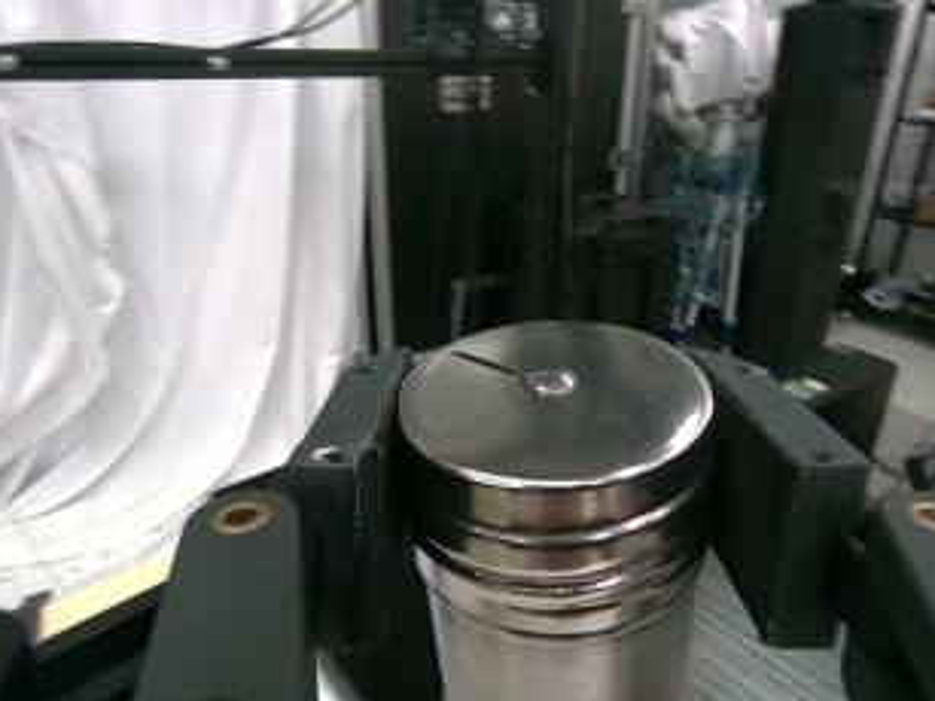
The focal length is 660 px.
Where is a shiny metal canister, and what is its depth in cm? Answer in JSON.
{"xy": [558, 504], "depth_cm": 7.0}
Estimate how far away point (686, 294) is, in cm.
227.2
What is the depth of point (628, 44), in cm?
224.4
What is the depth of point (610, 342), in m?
0.096
